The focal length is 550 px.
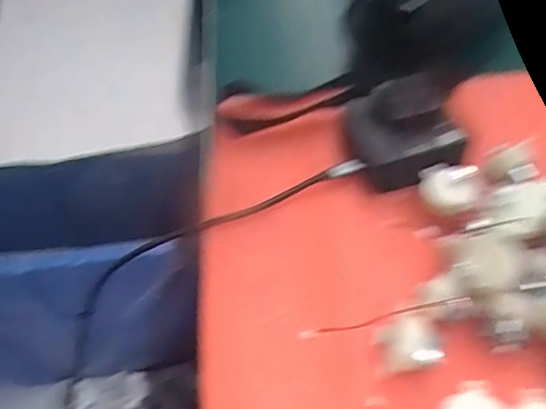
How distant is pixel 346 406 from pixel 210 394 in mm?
75

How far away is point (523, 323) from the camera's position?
29.2cm

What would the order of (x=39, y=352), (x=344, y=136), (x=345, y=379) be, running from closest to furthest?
(x=345, y=379), (x=344, y=136), (x=39, y=352)

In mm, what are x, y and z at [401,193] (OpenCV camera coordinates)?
(90, -8, 384)

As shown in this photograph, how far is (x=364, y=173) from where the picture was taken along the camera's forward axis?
39.2 centimetres

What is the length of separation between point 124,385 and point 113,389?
1.5 centimetres

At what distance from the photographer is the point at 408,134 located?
1.259 feet

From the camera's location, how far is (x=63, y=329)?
64.8 centimetres

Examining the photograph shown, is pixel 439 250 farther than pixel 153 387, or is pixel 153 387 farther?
pixel 153 387

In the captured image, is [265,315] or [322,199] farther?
[322,199]

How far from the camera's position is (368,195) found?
388mm

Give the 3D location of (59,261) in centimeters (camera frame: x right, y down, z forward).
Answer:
(-22.9, 6.1, 58.7)

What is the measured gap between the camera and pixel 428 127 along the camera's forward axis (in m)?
0.390

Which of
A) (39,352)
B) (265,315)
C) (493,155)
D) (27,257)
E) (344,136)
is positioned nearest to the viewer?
(265,315)

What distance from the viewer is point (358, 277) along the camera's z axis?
0.344 metres

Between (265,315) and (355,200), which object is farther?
(355,200)

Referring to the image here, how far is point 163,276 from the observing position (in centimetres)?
61.6

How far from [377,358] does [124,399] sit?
522 mm

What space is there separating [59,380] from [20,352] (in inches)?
3.27

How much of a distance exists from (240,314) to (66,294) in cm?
35.4

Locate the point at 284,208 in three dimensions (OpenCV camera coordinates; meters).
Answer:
(0.008, 0.003, 0.382)

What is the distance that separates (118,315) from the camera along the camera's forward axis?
2.133 ft

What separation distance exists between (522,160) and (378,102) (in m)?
0.106
